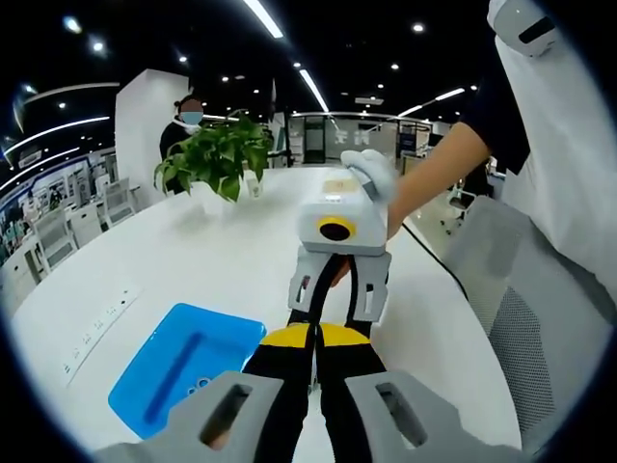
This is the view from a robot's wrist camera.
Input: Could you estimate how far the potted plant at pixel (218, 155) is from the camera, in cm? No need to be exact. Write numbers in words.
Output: Forty-nine centimetres.
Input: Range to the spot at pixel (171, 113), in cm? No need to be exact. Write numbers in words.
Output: Two hundred twenty-four centimetres.
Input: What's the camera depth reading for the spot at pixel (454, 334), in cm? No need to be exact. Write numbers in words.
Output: Twenty centimetres.
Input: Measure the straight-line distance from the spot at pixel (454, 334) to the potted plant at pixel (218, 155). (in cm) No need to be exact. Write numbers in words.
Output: Sixty-four centimetres.
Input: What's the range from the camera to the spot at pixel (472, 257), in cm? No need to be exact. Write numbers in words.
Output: Twenty-nine centimetres.
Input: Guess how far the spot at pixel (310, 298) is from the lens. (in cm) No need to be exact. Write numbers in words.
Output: Seventeen centimetres.
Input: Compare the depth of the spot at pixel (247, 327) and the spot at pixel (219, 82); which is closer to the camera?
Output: The spot at pixel (247, 327).
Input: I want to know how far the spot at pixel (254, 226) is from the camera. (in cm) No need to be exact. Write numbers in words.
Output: Fifty-four centimetres.
